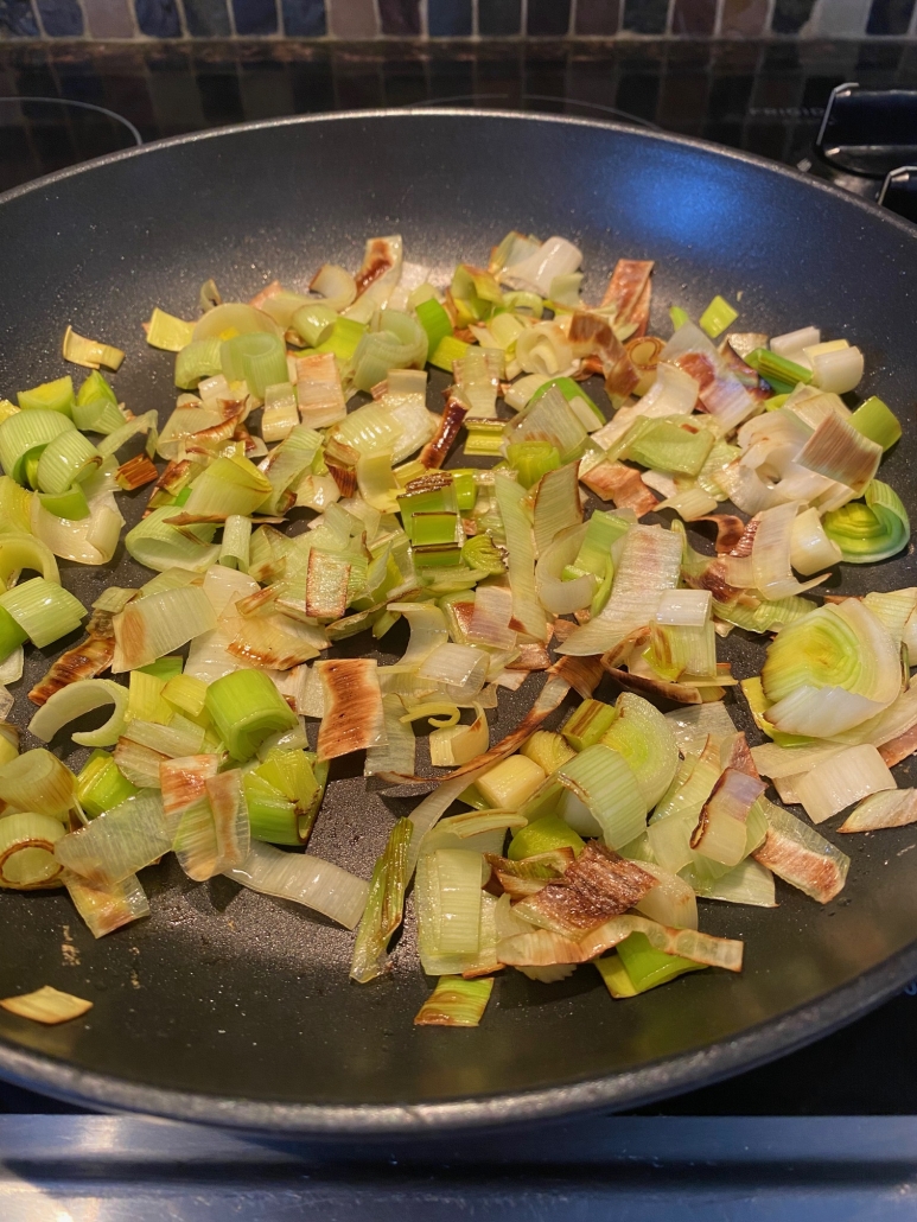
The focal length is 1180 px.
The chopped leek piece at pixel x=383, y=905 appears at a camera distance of 0.258 metres.
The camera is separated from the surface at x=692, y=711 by 0.289 metres.
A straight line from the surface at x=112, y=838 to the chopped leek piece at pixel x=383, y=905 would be 0.061 metres long.
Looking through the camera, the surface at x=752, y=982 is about 0.238 metres away.
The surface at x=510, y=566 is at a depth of 0.309 metres.
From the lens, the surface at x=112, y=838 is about 0.259 metres away.
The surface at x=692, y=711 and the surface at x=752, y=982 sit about 0.071 metres from each other.
